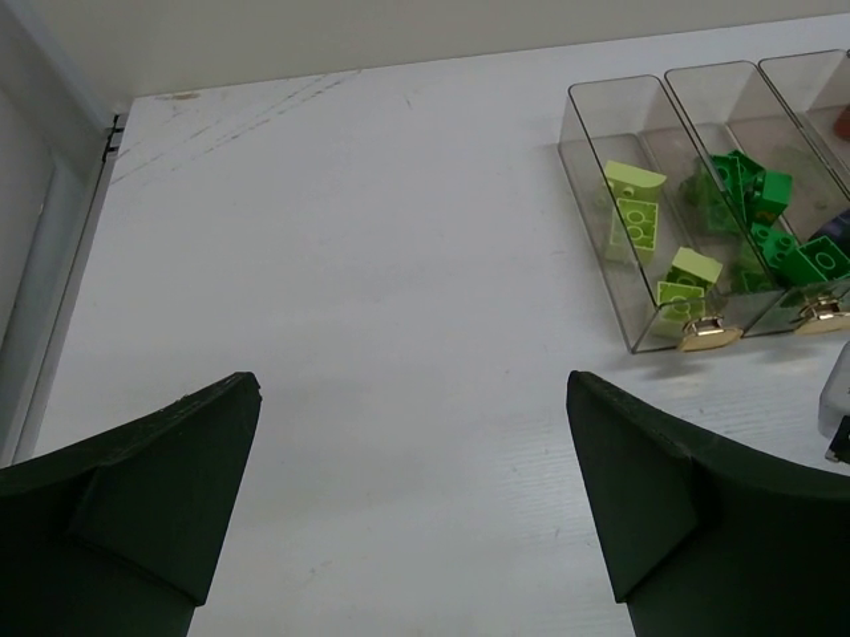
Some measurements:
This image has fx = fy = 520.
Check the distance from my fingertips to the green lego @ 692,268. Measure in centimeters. around 29.4 cm
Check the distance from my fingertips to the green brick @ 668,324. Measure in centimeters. around 24.8 cm
